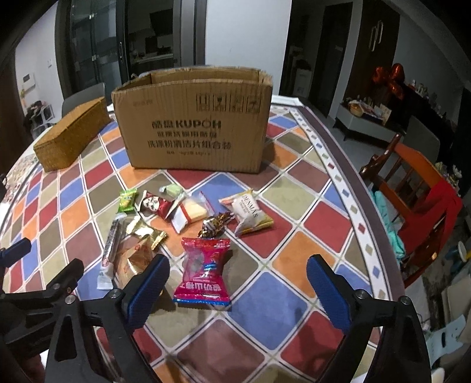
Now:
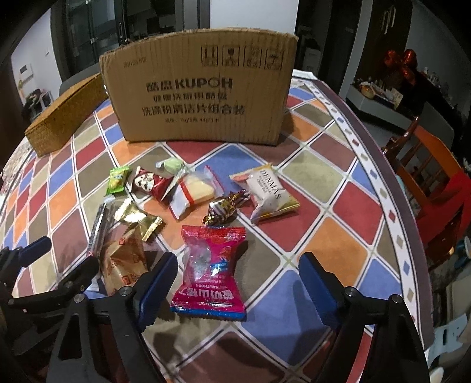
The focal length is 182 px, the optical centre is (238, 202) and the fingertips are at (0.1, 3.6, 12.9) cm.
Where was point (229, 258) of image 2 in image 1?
[218, 261]
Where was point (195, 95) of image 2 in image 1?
[191, 133]
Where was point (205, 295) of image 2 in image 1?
[200, 287]
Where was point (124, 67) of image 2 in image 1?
[133, 106]
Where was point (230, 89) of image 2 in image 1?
[219, 129]
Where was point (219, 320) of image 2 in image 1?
[210, 310]
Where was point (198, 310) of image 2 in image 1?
[194, 300]
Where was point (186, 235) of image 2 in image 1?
[185, 245]
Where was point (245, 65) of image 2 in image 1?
[231, 110]
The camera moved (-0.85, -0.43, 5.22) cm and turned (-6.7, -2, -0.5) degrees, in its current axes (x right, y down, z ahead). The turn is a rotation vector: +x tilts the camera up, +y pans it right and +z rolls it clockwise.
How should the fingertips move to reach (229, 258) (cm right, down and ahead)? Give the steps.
Same point in image 1: (218, 261)
Lens distortion: small
Corrected for the turn = (218, 261) rotated by (6.7, 2, 0.5) degrees = (225, 238)
Parallax in y = 238 − 258 = -20 px
Pixels from centre = 238 − 202 = 36 px
Depth = (focal length × move down − pixels from centre × move ahead) ÷ parallax = (182 × (-0.43) − 36 × 5.22) ÷ (-20) = (-78.26 − 187.92) ÷ (-20) = -266.18 ÷ (-20) = 13.3 cm
Right of the camera = (x − centre x) × depth ÷ focal length = (229 − 238) × 13.3 ÷ 182 = -0.7 cm
Down from the camera = (y − centre y) × depth ÷ focal length = (258 − 202) × 13.3 ÷ 182 = 4.1 cm
Offset = (right, down, depth) − fingertips = (-0.7, 4.1, 13.3) − (0.1, 3.6, 12.9) = (-0.8, 0.5, 0.4) cm
Between the fingers? yes
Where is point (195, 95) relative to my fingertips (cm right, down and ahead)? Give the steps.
Same point in image 1: (191, 133)
Lens distortion: too large to triangulate
Estimated depth ≈ 17.7 cm
Right of the camera ≈ -4.9 cm
Down from the camera ≈ -12.3 cm
Offset = (right, down, depth) − fingertips = (-4.9, -12.3, 17.7) − (0.1, 3.6, 12.9) = (-5.0, -15.9, 4.8) cm
Between the fingers? no
